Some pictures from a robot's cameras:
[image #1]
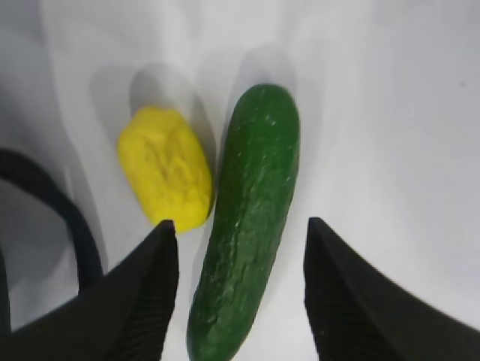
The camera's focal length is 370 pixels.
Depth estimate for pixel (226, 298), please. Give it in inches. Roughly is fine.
8 inches
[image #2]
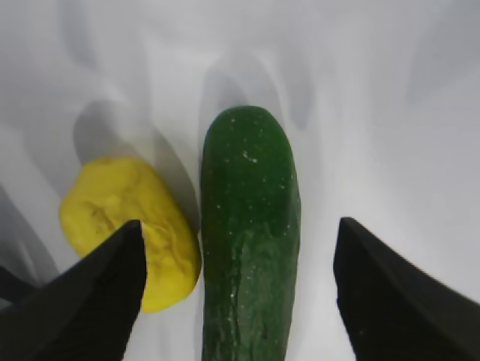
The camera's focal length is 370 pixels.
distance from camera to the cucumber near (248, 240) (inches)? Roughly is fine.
5 inches
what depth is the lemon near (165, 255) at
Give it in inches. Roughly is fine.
6 inches
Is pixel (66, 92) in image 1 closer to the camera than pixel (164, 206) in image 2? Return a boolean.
false
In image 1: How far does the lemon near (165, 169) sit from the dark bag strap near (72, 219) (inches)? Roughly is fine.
4 inches
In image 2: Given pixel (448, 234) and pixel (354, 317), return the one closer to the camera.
pixel (354, 317)
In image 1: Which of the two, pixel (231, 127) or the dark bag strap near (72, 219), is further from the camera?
the dark bag strap near (72, 219)
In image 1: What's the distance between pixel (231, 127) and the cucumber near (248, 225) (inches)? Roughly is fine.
2 inches
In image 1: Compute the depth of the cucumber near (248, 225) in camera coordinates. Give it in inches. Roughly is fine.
7 inches
